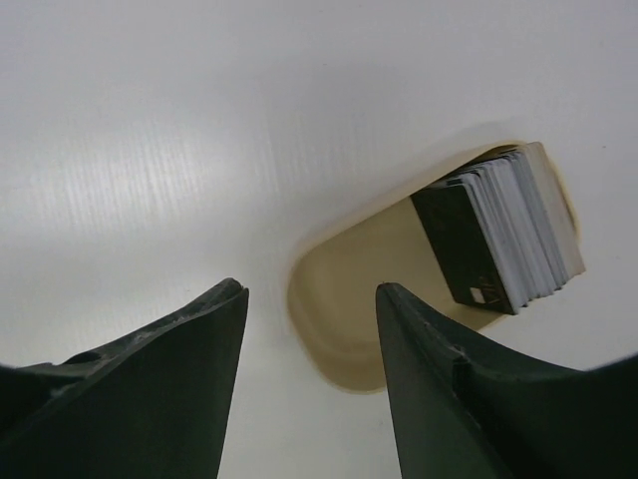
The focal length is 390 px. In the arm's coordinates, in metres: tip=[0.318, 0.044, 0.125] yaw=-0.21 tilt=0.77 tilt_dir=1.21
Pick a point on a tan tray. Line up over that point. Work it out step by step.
Tan tray: at (382, 244)
Spot straight below the gripper: (291, 246)
Error right in the picture ≈ 0.065 m
Error up in the picture ≈ 0.001 m
Picture right, in the arm's axes = (cos(yaw), sin(yaw)) = (cos(-0.21), sin(-0.21)) = (0.978, -0.208)
Picture up, in the arm's axes = (-sin(yaw), cos(yaw)) = (0.208, 0.978)
Move = error right × picture right + error up × picture up = 0.065 × (0.978, -0.208) + 0.001 × (0.208, 0.978) = (0.064, -0.013) m
Target = tip + move = (0.318, 0.044) + (0.064, -0.013) = (0.382, 0.031) m
Length of the move = √(0.064² + (-0.013)²) = 0.065 m
Lined up before the move (within 0.02 m)? 0.065 ≥ 0.02, so no
